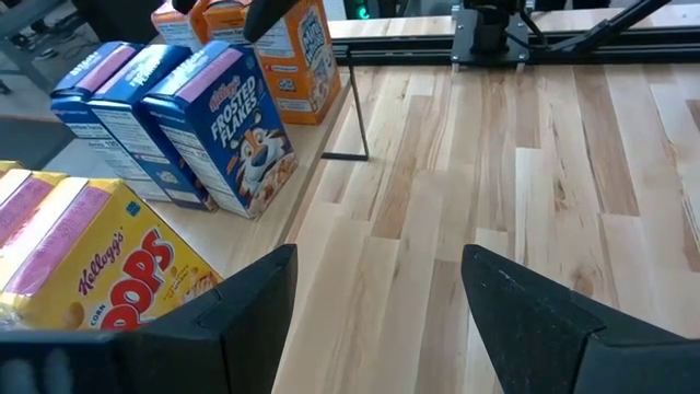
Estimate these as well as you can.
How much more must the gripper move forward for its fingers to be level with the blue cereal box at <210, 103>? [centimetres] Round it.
Roughly 14 cm
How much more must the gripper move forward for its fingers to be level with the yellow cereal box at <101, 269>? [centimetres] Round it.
Roughly 5 cm
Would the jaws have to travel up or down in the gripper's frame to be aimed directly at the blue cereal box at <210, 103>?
Up
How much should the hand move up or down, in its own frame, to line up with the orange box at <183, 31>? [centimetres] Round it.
Up: 9 cm
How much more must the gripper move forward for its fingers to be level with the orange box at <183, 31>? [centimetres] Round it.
Roughly 25 cm
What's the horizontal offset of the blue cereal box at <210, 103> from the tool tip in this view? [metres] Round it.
Left: 0.10 m
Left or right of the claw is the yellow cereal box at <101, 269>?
Left
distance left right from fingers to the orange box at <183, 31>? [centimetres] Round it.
Left: 16 cm
